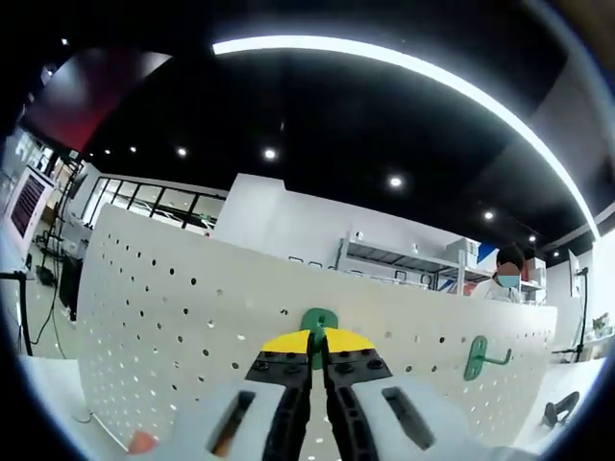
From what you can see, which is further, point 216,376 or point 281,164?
point 281,164

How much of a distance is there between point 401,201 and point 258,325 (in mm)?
3037

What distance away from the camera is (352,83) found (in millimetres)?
1534

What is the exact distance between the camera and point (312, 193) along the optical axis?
301.2 centimetres

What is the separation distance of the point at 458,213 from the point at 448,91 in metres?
2.00

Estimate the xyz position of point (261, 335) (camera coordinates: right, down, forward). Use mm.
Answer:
(-36, 71, 128)

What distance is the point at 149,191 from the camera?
3.45 m

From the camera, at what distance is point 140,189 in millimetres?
3450

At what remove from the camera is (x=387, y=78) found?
4.476ft

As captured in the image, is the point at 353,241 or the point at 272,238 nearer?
the point at 353,241

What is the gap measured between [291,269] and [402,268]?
2735 millimetres

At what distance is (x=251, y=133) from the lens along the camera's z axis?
95.26 inches

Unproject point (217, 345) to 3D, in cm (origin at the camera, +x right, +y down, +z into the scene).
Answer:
(-7.1, 8.2, 12.4)

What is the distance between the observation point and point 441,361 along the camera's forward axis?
11.7 centimetres

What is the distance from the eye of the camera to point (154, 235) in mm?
151

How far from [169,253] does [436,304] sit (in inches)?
8.99

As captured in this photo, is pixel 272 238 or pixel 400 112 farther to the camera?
pixel 272 238
